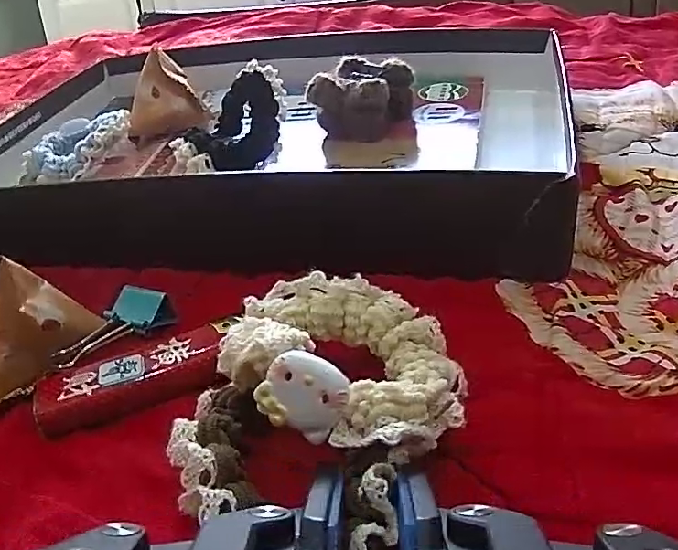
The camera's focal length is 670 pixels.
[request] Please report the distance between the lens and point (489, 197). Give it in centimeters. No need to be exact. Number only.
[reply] 22
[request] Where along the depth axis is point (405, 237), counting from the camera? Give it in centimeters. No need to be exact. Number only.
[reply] 24
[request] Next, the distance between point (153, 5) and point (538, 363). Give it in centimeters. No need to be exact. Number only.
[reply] 201
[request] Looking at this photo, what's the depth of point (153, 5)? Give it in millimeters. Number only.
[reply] 1914
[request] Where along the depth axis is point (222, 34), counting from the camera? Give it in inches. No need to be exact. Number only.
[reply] 24
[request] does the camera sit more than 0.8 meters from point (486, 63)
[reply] No.
